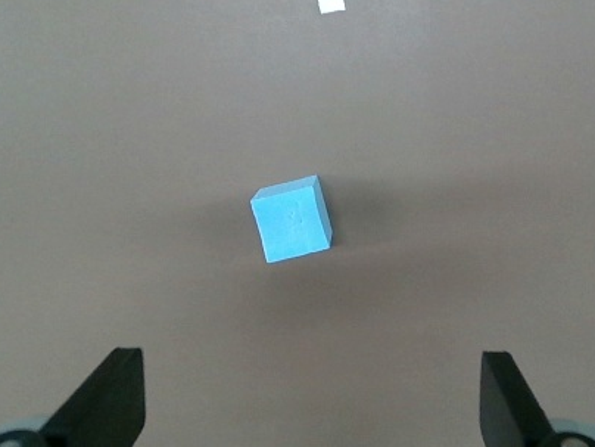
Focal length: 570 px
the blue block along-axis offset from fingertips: 0.363 m
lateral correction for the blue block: left: 0.044 m
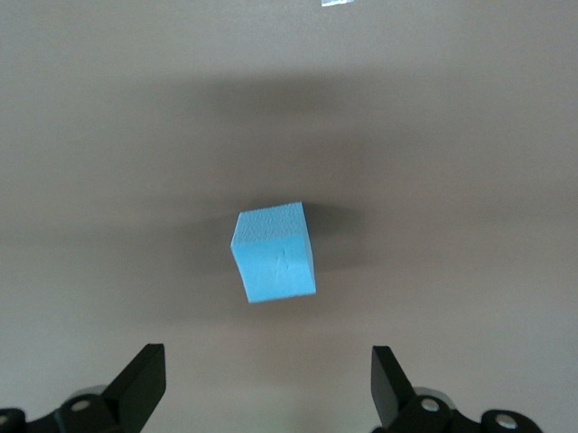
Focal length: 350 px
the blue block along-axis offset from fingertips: 0.114 m
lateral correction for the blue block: left: 0.007 m
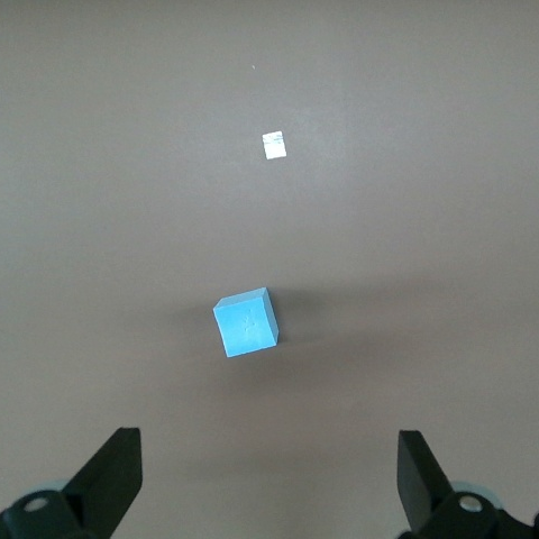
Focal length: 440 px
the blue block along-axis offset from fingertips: 0.349 m
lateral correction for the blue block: left: 0.055 m
